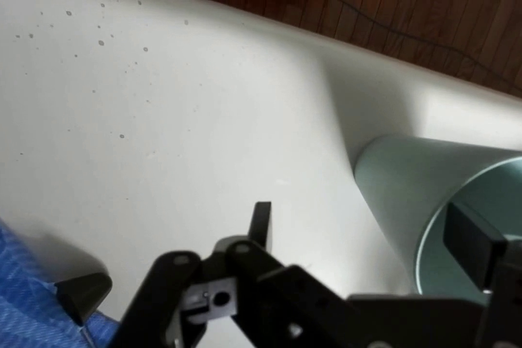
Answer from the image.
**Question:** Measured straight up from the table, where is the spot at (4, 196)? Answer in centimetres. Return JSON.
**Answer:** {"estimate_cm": 0.0}

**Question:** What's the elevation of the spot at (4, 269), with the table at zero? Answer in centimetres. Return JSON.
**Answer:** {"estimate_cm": 2.2}

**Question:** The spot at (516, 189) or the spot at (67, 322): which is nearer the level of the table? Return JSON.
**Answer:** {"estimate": "spot at (67, 322)"}

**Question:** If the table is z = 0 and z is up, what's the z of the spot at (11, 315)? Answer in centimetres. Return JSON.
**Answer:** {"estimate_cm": 2.9}

